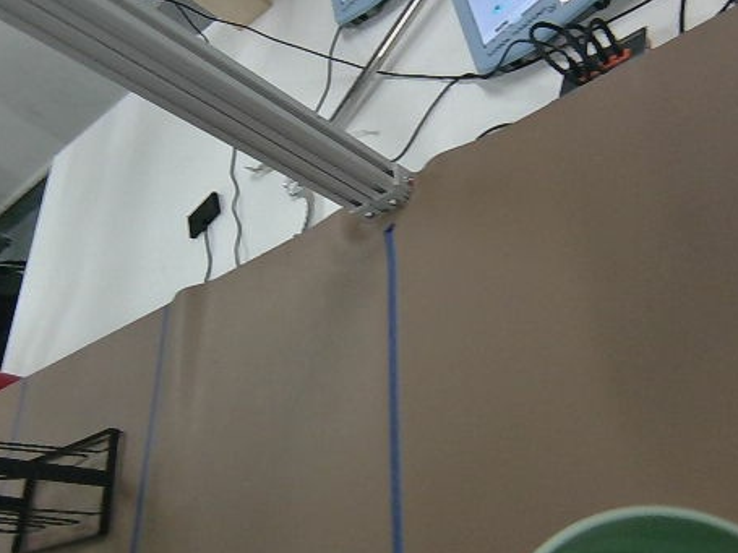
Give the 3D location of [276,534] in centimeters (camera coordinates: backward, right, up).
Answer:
(-75.5, -9.2, -25.9)

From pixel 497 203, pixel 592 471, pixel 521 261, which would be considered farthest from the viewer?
pixel 497 203

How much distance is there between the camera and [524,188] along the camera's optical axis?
0.660 m

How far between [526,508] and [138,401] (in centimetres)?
66.6

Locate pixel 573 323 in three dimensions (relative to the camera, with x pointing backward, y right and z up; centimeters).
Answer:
(-57.9, 16.0, -3.7)

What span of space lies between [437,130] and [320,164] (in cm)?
30.9

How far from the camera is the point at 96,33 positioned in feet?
1.737

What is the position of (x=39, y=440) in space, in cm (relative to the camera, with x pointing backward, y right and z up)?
(-125.7, -53.9, -26.9)

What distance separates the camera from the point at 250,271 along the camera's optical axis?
0.954 m

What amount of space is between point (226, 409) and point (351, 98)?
47.0 cm

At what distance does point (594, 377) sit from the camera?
551 mm

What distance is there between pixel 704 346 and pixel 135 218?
4.164 feet

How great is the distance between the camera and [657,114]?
584 mm

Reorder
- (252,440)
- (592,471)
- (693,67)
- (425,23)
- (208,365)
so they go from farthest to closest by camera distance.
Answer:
(425,23)
(208,365)
(252,440)
(693,67)
(592,471)

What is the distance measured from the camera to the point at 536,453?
566 millimetres

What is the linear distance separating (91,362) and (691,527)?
1.152m

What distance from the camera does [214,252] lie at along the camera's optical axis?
1256 mm

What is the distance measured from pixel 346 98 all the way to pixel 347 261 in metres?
0.351

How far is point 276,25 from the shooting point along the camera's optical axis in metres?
1.316

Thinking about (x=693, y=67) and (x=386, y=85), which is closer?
(x=693, y=67)

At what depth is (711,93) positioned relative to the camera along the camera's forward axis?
0.555 meters

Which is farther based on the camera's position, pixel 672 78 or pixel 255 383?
pixel 255 383

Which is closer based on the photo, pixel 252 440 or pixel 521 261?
pixel 521 261
